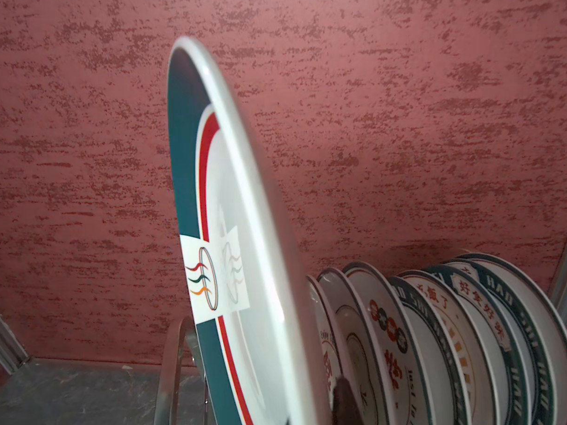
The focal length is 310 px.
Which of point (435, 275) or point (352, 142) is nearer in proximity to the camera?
point (435, 275)

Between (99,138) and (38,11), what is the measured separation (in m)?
0.159

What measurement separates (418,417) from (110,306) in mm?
705

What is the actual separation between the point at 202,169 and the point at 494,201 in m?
0.450

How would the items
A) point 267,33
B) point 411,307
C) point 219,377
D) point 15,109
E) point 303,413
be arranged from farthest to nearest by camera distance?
point 15,109 > point 267,33 > point 411,307 > point 219,377 > point 303,413

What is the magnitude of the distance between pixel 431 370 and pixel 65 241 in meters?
0.686

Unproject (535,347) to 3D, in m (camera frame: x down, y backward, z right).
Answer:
(0.094, -0.210, 0.188)

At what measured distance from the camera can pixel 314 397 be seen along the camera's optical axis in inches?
2.44

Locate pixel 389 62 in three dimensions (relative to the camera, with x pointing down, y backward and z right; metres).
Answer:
(-0.177, -0.390, 0.136)

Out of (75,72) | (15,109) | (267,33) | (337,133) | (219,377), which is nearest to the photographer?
(219,377)

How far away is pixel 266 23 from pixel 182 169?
281 mm

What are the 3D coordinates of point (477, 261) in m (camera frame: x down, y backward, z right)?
(0.043, -0.278, 0.185)

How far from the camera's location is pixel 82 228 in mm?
628

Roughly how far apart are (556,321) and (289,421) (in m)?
0.258

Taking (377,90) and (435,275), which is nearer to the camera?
(435,275)

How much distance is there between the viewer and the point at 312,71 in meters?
0.414

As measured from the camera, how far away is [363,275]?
0.272m

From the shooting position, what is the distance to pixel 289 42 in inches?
15.93

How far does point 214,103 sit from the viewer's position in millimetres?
85

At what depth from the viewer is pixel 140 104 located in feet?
1.594

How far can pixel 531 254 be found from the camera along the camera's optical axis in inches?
18.54

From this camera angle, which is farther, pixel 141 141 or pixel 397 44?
pixel 141 141

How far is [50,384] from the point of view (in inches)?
30.56
